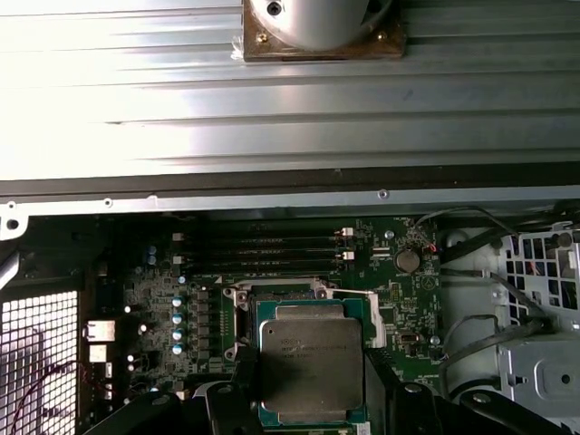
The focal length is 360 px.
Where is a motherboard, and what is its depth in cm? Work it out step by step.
Position in the image: (311, 292)
Endpoints: (128, 324), (441, 322)
Span in the image = √((441 - 128)² + (324 - 322)²) = 313 px
Physical span ≈ 27.9 cm
Depth = focal length × physical span / span in the image = 360 × 27.9 / 313 = 32.1 cm
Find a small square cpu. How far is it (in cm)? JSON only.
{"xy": [311, 344], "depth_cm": 15.3}
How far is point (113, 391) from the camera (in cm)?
30.4
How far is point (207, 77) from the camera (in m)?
0.35
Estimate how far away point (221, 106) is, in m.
0.35
